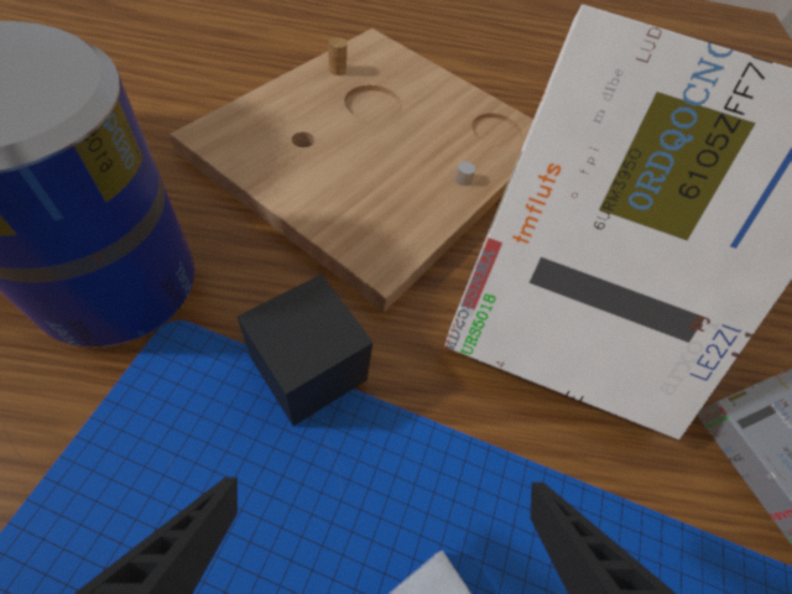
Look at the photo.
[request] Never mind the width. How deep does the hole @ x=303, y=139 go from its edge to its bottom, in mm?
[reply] 10 millimeters
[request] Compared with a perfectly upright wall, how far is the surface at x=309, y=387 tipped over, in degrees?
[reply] 1°
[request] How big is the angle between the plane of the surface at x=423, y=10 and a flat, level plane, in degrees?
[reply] 0°
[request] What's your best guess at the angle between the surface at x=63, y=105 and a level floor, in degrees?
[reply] 0°
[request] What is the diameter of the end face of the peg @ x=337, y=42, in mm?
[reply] 12 millimeters
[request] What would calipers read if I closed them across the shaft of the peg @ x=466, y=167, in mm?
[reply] 10 millimeters
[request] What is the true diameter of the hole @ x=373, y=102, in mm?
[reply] 39 millimeters
